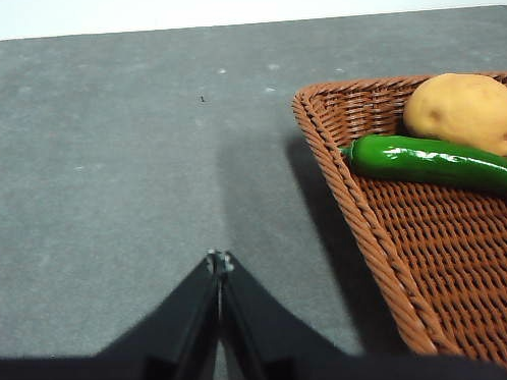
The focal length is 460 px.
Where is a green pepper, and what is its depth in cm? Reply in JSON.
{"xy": [402, 158], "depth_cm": 32.5}
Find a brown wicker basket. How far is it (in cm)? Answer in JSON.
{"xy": [450, 254], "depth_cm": 27.4}
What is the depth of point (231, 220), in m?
0.332
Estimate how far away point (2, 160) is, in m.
0.415
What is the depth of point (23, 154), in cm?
42.2
